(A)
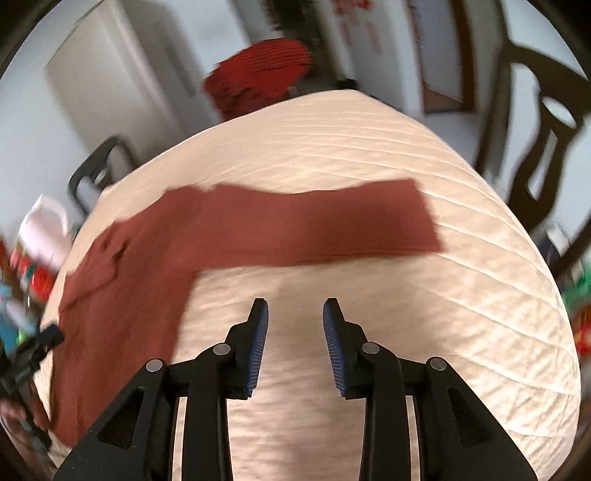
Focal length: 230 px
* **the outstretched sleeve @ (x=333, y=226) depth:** 17.4 cm
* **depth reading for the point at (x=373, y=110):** 30.3 cm
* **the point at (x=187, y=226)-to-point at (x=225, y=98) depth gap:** 54.4 cm
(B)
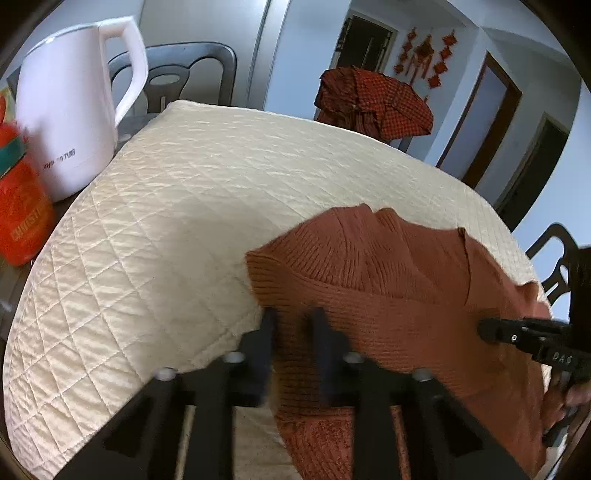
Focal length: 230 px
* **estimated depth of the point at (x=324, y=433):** 8.6 cm
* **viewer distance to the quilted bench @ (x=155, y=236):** 15.0 cm
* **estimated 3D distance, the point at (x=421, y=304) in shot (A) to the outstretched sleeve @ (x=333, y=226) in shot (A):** 8.8 cm
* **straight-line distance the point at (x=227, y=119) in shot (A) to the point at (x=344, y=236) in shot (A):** 93.8 cm
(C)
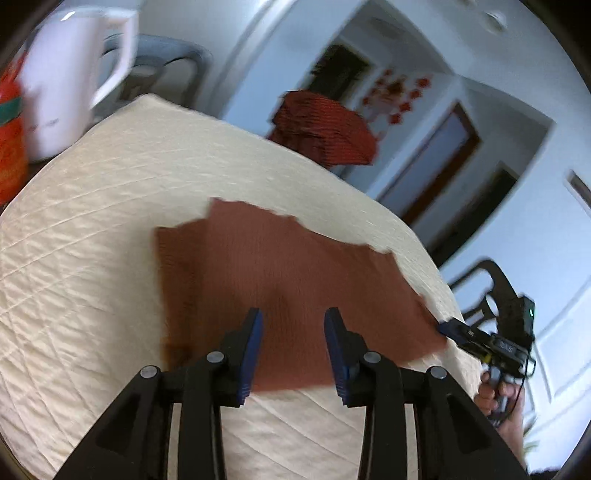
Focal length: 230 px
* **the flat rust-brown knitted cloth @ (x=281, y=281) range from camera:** 20.1 cm
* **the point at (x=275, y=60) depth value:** 126.4 cm
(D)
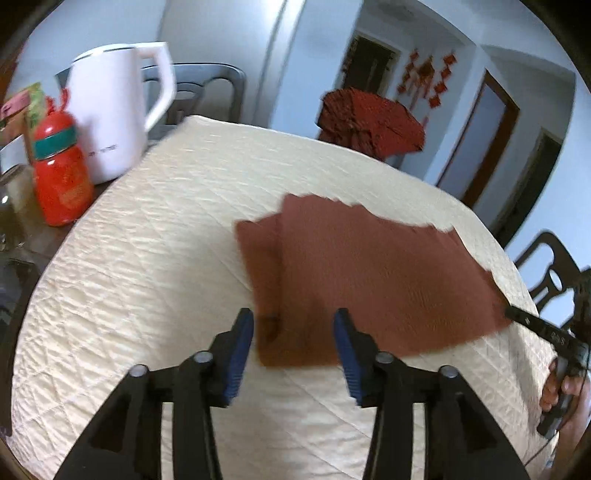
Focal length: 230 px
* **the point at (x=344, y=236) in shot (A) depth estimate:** 16.5 cm
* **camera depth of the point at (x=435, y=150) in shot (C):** 223.6 cm
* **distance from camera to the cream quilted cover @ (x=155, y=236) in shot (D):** 18.4 cm
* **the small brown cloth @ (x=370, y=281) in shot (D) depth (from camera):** 19.6 cm
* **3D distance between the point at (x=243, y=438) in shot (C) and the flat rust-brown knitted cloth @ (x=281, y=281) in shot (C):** 13.4 cm
